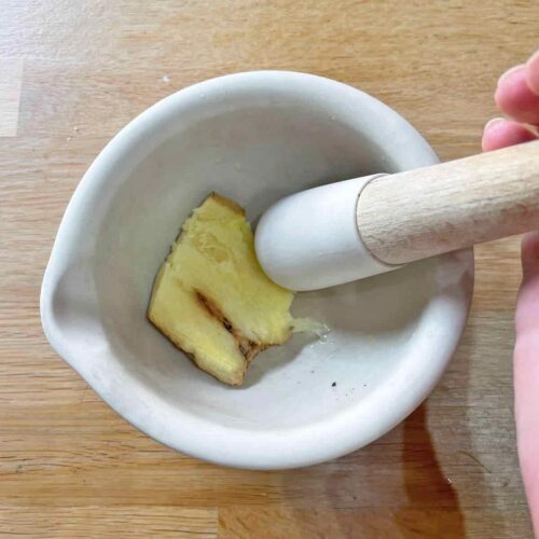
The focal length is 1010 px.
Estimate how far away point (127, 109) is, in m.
0.366
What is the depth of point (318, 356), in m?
0.339
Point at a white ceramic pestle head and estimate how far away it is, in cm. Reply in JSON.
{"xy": [316, 238], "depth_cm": 31.4}
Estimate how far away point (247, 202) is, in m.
0.353
